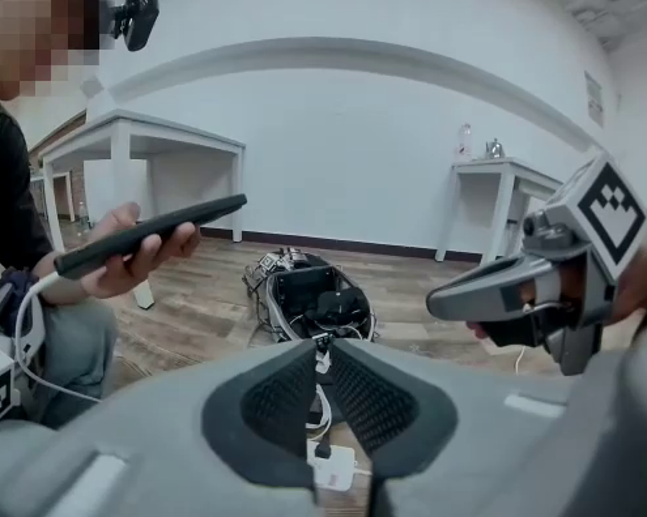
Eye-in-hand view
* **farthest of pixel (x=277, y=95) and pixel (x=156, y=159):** Pixel (x=156, y=159)
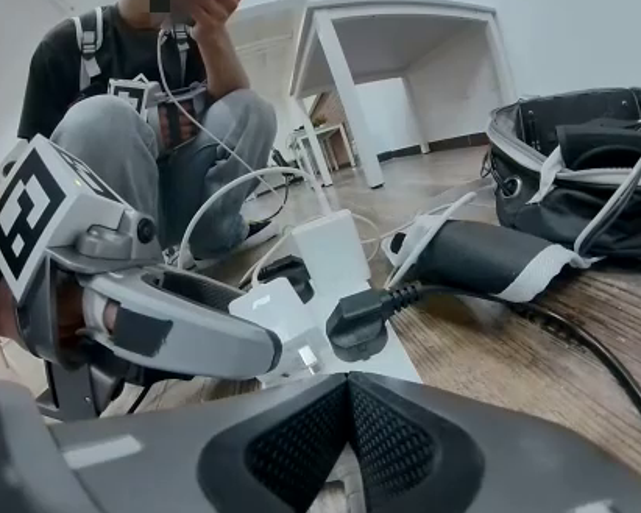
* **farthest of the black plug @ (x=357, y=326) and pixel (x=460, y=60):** Pixel (x=460, y=60)
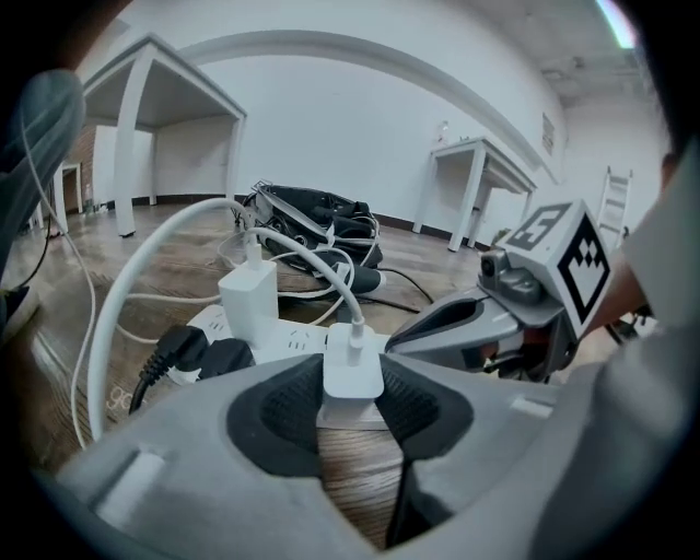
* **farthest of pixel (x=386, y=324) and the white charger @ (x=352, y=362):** Pixel (x=386, y=324)
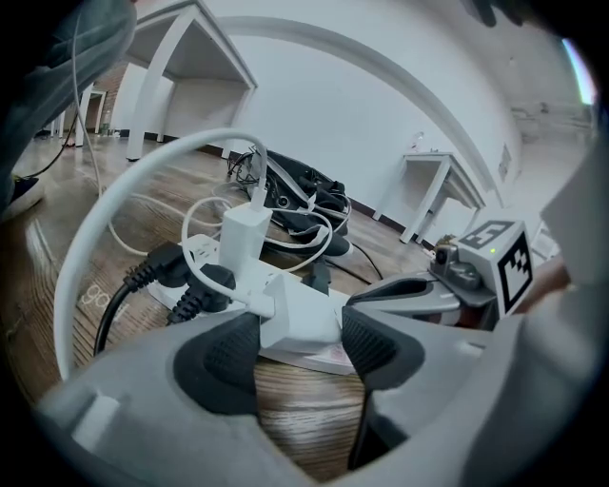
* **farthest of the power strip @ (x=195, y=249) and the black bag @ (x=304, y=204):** The black bag
